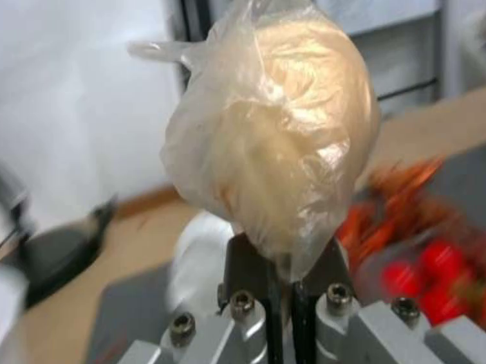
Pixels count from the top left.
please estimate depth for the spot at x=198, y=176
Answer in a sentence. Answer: The distance from the camera to the spot at x=198, y=176 is 0.115 m.
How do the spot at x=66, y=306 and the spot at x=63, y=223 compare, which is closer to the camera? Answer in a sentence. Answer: Of the spot at x=66, y=306 and the spot at x=63, y=223, the shallower in depth is the spot at x=66, y=306.
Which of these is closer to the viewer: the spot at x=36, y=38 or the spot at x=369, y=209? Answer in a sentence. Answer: Of the two, the spot at x=36, y=38 and the spot at x=369, y=209, the one nearest the camera is the spot at x=369, y=209.
